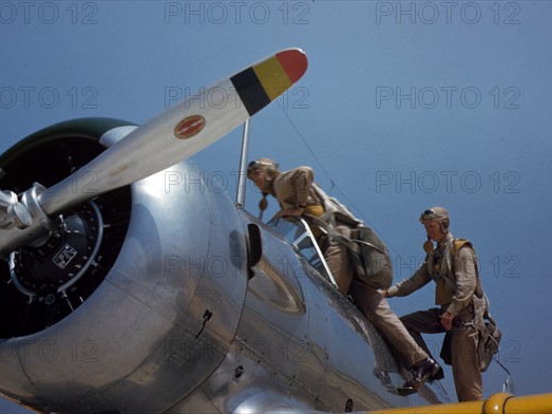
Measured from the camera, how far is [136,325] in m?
4.13

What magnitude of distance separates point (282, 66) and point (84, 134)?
113 centimetres

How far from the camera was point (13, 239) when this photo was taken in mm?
4332

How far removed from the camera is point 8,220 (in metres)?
4.27

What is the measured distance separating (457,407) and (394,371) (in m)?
2.27

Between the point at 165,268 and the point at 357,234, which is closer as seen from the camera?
the point at 165,268

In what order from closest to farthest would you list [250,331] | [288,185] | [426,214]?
[250,331]
[288,185]
[426,214]

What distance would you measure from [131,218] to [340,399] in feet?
6.27

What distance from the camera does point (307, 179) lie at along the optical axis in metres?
5.96

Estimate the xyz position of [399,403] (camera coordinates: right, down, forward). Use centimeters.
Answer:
(85, 136, 614)

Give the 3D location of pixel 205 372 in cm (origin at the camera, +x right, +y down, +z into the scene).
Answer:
(-35, 82, 442)

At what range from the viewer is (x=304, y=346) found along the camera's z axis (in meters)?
5.03

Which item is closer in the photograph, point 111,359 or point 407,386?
point 111,359

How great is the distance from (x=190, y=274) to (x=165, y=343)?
35cm

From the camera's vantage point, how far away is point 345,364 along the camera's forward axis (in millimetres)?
5445

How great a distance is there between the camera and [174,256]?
424 centimetres

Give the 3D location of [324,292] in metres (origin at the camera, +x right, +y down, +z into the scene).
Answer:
(0.30, 0.53, 5.51)

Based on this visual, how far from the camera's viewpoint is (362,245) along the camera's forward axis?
604 centimetres

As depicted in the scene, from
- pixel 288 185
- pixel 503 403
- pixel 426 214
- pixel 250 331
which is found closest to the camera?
pixel 503 403

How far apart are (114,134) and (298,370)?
166 cm

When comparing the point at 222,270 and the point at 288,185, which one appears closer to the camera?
the point at 222,270

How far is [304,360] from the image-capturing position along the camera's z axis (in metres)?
5.04

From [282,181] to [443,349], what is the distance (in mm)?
2303
